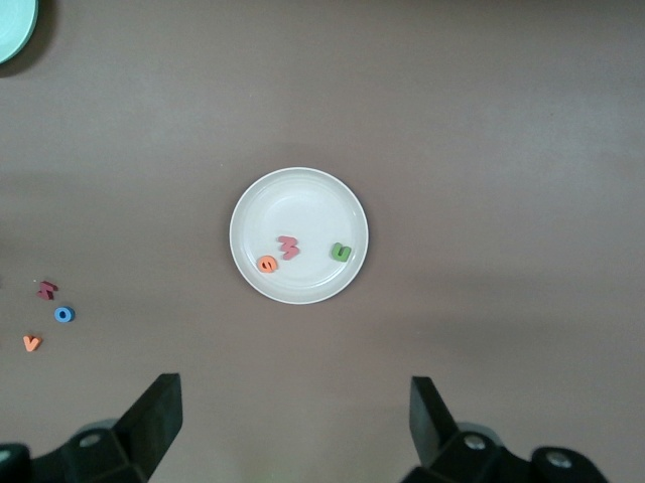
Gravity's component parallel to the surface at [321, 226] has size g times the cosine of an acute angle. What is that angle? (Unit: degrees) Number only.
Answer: 88
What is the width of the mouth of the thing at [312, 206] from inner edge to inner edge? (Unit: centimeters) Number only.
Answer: 18.7
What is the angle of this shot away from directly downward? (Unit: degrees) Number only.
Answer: 9
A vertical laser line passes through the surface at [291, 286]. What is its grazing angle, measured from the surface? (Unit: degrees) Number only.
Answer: 72
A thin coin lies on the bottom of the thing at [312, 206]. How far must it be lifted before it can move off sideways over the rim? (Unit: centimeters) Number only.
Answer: 1.7
